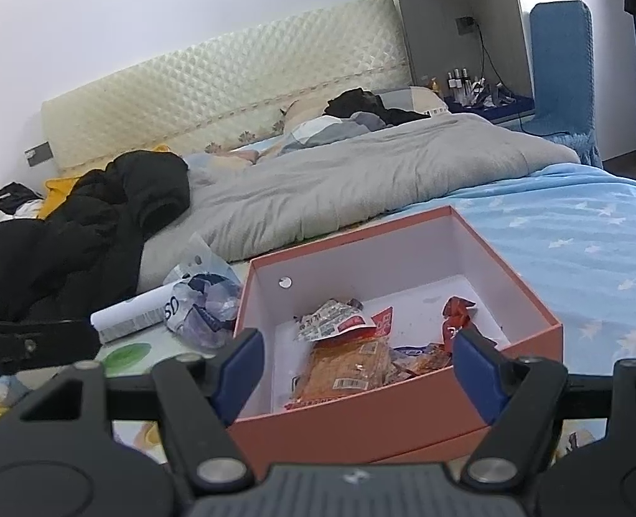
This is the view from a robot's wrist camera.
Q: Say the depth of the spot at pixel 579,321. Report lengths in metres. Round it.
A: Somewhere near 0.49 metres.
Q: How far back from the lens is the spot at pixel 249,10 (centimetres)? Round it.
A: 195 centimetres, roughly.
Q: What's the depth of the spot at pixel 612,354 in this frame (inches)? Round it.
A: Maybe 17 inches.
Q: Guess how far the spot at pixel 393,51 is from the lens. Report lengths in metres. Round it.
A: Around 2.02 metres.
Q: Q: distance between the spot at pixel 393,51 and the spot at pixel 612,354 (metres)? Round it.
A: Estimated: 1.93 metres.
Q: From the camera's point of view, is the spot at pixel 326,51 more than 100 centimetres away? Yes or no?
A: Yes.
